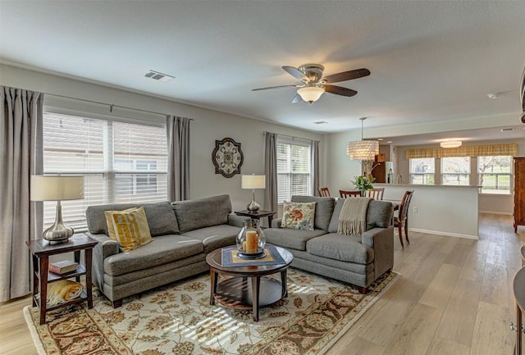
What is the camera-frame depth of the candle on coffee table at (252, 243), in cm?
271.5
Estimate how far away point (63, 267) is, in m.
2.60
